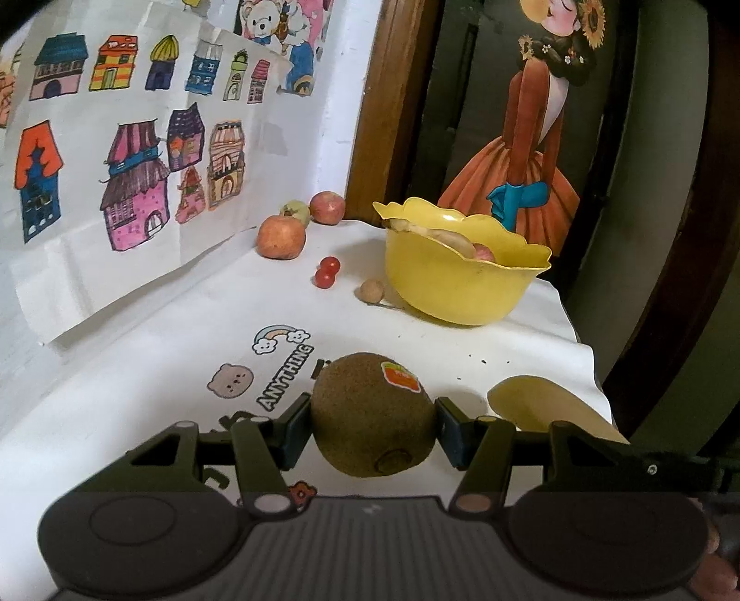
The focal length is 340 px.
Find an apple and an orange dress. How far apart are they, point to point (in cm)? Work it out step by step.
Apple: pixel (281, 236), depth ≈ 43.0 cm
Orange dress: pixel (512, 159), depth ≈ 87.7 cm
Offset in the image plane ≈ 64.9 cm
Depth offset = 87.7 - 43.0 = 44.7 cm
Straight-line distance = sqrt(offset in the image plane^2 + depth offset^2) = sqrt(64.9^2 + 44.7^2) = 78.8 cm
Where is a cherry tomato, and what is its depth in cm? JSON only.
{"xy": [329, 264], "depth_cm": 43.3}
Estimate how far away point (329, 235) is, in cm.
57.1
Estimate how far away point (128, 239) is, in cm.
23.8
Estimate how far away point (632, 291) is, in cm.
102.3
